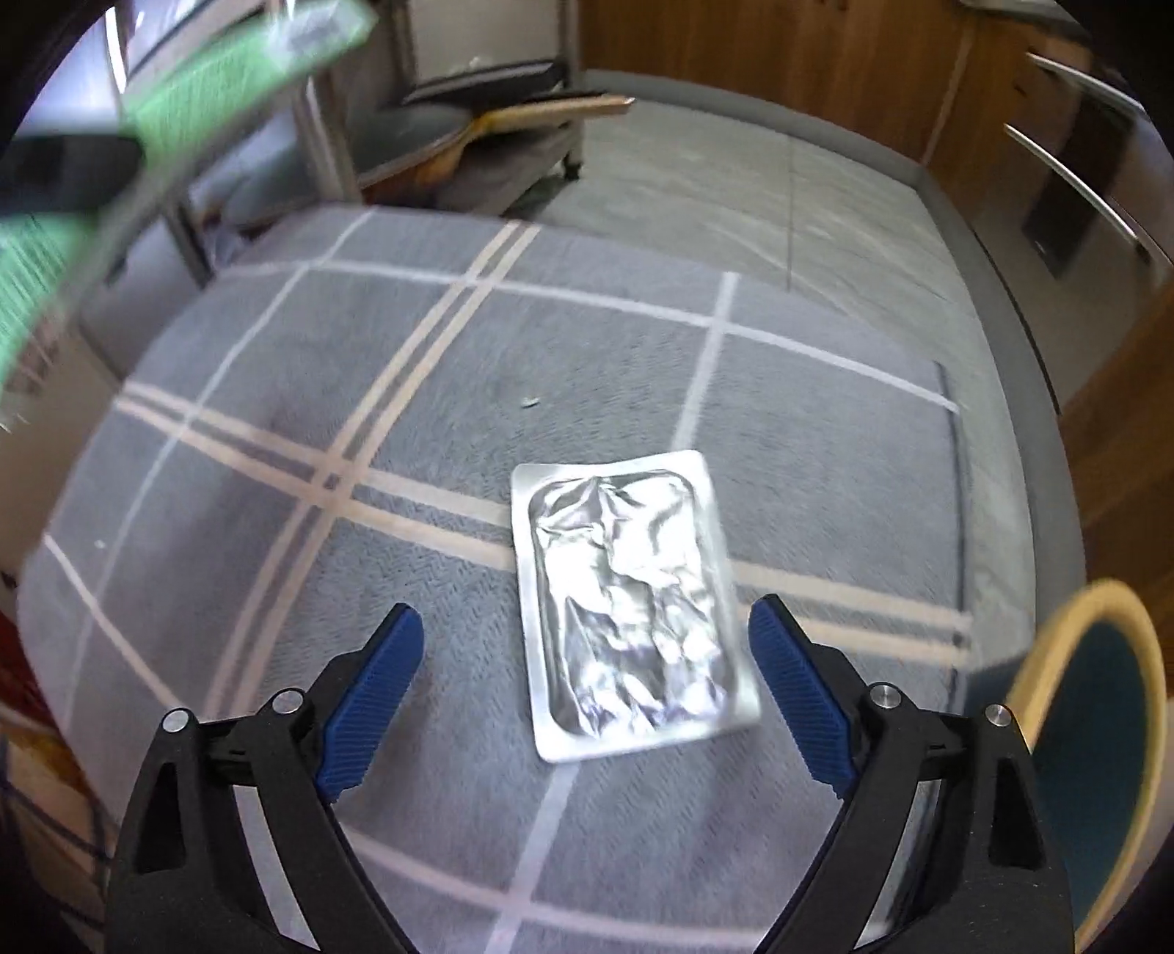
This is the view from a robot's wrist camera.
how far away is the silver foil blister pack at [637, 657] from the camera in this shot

13.2 centimetres

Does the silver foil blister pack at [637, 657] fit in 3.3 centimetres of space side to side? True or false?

False

